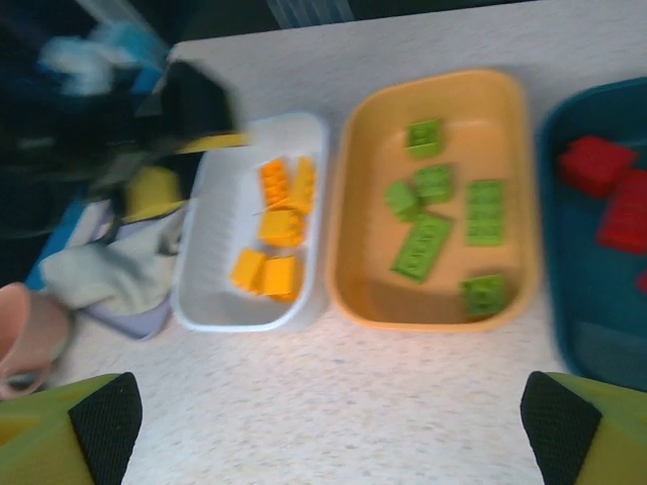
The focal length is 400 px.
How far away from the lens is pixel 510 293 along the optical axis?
33.2 cm

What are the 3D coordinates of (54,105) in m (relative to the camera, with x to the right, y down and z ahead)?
(-0.161, -0.084, 0.233)

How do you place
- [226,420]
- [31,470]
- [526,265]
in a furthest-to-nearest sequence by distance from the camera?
1. [226,420]
2. [526,265]
3. [31,470]

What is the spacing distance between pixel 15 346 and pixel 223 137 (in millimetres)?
409

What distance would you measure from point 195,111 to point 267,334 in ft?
0.822

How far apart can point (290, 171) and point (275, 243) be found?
0.101 meters

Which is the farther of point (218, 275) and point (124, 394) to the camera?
point (218, 275)

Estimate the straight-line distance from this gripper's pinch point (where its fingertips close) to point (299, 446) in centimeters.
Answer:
30.9

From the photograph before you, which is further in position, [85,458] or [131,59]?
[131,59]

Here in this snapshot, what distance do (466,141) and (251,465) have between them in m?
0.385

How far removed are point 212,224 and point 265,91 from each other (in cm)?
23.7

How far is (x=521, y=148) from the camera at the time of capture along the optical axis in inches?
12.46

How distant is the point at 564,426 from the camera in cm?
7.8

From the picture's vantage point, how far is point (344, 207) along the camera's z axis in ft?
1.247

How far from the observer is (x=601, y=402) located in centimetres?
7.2

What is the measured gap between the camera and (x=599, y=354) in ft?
0.963

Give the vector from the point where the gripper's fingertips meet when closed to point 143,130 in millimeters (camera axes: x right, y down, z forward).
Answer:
(-115, -107, 153)

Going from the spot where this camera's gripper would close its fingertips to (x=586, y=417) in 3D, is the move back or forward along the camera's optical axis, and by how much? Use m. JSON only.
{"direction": "back", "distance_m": 0.022}

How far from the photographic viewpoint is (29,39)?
621mm

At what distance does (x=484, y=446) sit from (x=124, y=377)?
30.3 centimetres

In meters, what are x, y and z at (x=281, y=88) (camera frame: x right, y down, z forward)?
(-0.063, -0.230, 0.573)

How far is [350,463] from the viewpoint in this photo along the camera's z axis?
33.9cm

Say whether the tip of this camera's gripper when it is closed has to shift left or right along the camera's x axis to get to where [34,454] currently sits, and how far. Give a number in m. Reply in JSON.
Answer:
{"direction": "left", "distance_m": 0.047}

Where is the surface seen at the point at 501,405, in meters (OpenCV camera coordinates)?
(0.140, 0.126, 0.310)

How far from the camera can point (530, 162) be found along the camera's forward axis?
308 millimetres

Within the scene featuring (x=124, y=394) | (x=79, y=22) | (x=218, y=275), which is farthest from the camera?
(x=79, y=22)

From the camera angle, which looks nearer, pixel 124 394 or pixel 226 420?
pixel 124 394
